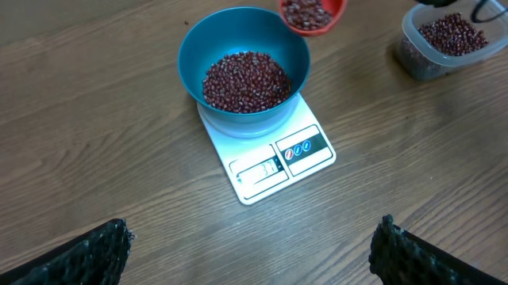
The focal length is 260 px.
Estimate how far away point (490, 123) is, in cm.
40.7
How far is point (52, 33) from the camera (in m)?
0.473
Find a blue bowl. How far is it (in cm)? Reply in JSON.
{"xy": [242, 28], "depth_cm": 37.7}
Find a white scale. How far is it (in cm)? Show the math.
Pixel: (274, 150)
Edges: (219, 156), (312, 113)
Size in pixels = √((312 − 219)² + (156 − 113)²) = 102 px
Actual size ≈ 15.1 cm
Depth = focal length × actual size ÷ size in pixels = 260 × 15.1 ÷ 102 = 38.5 cm
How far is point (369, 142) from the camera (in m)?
0.394
